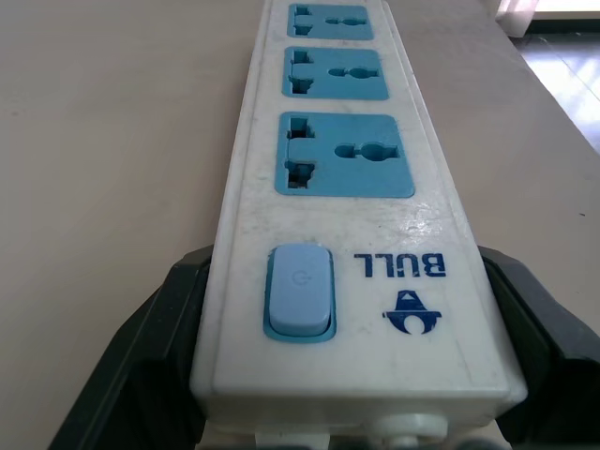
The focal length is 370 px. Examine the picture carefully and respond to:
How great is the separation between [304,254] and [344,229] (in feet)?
0.039

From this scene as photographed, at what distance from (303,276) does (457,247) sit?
0.033 metres

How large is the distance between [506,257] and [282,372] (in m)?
0.053

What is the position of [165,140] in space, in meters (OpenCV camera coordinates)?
(-0.052, -0.034, 0.144)

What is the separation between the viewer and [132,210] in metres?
0.122

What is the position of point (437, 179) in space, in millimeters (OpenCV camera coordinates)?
(33, -11, 88)

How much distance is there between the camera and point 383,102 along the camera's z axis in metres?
0.107

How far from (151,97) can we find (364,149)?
4.37 inches

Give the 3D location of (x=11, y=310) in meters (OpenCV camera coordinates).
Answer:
(-0.079, 0.023, 0.100)

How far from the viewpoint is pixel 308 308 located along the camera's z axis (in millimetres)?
64

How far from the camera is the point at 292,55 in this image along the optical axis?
12.3cm

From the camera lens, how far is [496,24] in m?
0.211

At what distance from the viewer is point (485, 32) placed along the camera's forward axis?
206 millimetres

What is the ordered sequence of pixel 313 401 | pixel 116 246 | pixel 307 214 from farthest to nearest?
pixel 116 246 → pixel 307 214 → pixel 313 401

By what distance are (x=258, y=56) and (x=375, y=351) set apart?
10.5 cm

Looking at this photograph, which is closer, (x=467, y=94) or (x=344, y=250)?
(x=344, y=250)

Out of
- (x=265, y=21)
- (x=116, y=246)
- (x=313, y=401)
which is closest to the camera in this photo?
(x=313, y=401)

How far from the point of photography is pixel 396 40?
131mm

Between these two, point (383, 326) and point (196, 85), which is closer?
point (383, 326)

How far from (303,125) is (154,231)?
0.189 feet

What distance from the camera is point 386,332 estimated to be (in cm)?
6.4

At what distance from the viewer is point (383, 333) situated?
64 mm
